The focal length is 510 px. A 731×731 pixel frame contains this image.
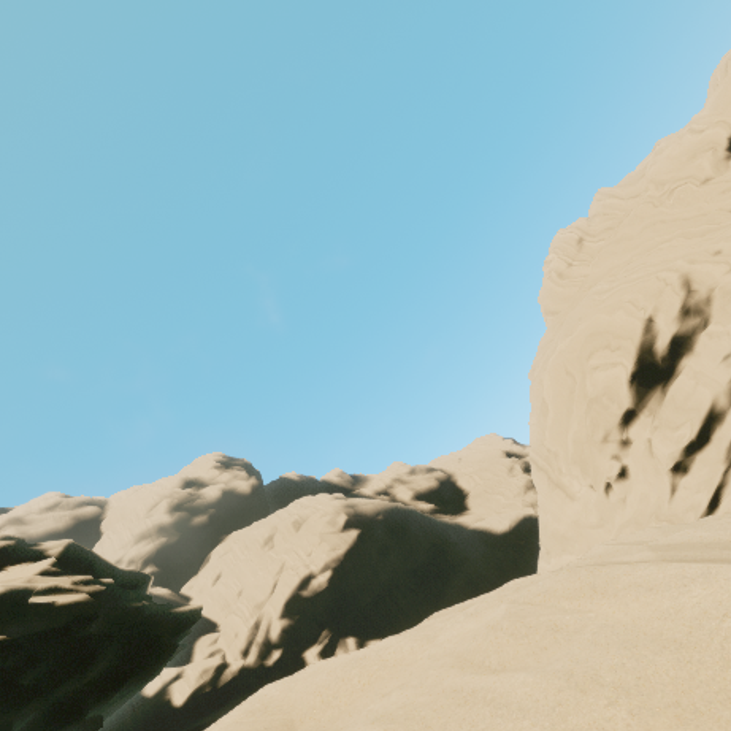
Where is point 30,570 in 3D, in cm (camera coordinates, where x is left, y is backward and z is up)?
(874, -1329, -542)

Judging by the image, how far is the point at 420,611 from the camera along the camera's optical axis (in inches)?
2338

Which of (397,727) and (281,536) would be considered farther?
(281,536)

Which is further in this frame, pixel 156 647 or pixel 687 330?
pixel 687 330

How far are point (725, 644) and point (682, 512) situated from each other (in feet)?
109

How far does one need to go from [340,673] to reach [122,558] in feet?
250

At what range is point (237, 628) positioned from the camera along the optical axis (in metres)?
53.9

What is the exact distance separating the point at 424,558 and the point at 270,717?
69.9 metres

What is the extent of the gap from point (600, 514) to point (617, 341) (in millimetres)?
12143

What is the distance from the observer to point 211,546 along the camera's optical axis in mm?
72548

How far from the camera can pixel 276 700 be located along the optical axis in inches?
119

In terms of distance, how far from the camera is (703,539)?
2237mm

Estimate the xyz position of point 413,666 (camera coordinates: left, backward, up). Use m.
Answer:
(-0.25, -2.50, -1.58)

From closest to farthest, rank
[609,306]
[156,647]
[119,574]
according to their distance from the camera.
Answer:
[156,647] < [119,574] < [609,306]

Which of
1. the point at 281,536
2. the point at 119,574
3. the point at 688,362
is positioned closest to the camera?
the point at 119,574

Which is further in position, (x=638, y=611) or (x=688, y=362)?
(x=688, y=362)

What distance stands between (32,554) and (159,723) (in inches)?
1639

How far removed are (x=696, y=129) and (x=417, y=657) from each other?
5169 centimetres

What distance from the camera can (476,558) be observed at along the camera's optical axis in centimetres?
7186

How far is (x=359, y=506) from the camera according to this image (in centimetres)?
6919

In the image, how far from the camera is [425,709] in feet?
5.86

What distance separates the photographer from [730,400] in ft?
93.8

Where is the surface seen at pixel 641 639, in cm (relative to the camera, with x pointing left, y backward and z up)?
(-93, -158, -92)
